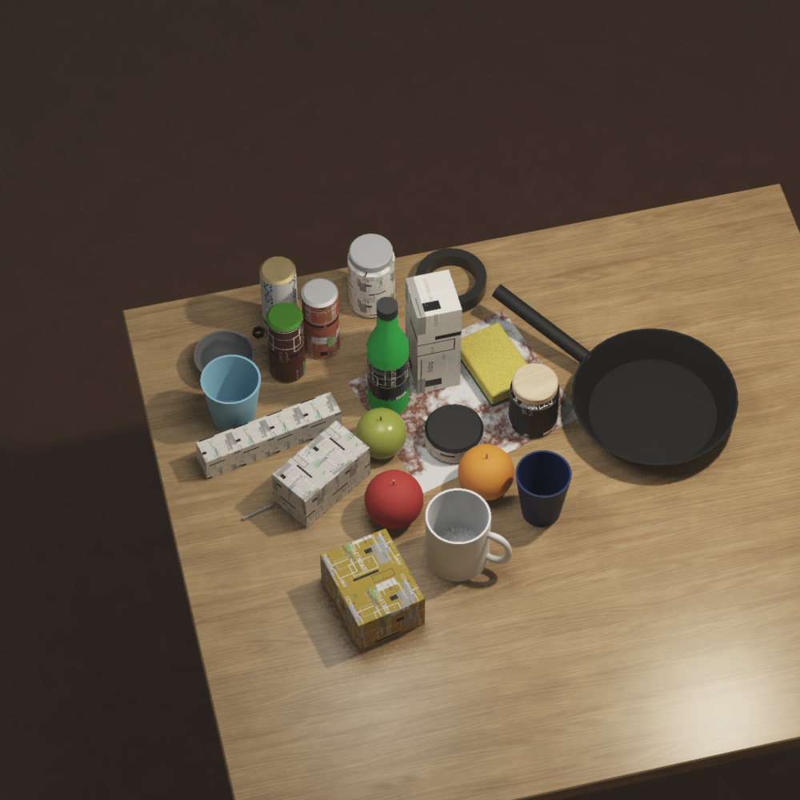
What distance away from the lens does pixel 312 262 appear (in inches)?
206.94

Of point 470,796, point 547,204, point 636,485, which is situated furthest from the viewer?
point 547,204

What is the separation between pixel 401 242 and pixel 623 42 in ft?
2.22

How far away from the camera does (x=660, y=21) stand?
560.0cm

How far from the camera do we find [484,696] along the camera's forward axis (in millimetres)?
3769

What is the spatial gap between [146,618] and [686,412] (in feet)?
4.00

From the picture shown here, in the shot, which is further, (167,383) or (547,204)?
(547,204)

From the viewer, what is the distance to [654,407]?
4.03 meters

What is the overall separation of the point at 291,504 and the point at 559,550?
0.38 meters

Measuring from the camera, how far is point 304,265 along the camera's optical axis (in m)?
5.25

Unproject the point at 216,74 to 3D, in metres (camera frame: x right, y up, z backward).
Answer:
(-0.365, 0.647, -5.523)

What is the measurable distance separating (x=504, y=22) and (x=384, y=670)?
2.14m

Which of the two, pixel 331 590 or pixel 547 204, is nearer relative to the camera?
pixel 331 590

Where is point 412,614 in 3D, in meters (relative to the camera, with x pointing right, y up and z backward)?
(0.017, -0.294, -3.798)

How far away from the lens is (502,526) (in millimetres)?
3923

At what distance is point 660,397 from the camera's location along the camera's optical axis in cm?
404.3

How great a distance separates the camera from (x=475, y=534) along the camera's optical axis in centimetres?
391.1
